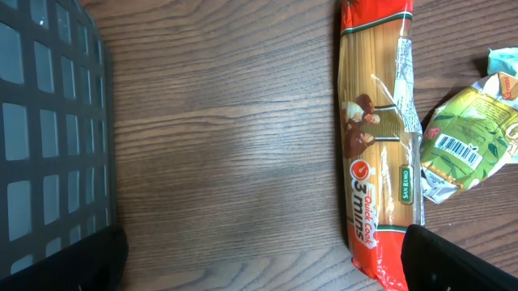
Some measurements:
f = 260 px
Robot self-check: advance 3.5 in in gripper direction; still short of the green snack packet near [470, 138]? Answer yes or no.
yes
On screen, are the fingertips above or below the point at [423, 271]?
above
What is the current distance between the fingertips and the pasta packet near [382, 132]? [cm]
17.1 cm
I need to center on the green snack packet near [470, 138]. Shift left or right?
right
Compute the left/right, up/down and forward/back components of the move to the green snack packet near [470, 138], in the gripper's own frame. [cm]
right by 19.3 cm, down by 2.6 cm, forward by 14.6 cm
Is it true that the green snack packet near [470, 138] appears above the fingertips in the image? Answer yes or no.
yes
